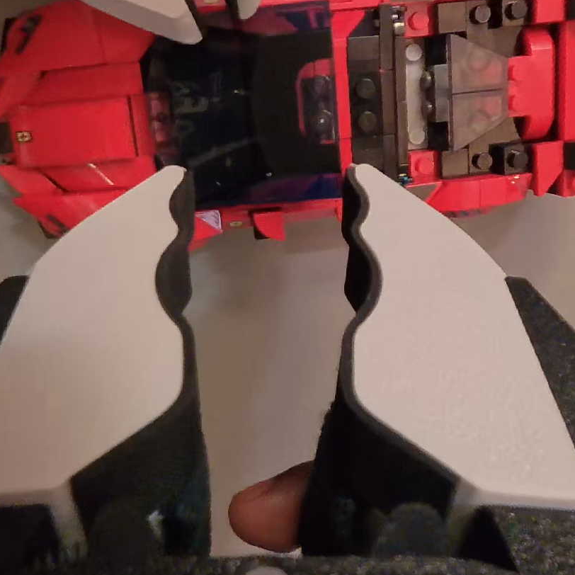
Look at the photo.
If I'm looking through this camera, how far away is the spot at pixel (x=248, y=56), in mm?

131 millimeters

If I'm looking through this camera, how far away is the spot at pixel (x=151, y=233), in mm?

102 millimeters

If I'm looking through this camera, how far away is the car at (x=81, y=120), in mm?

141 millimeters

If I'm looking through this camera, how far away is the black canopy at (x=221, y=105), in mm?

139 millimeters

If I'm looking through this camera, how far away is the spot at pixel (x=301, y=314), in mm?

198 millimeters

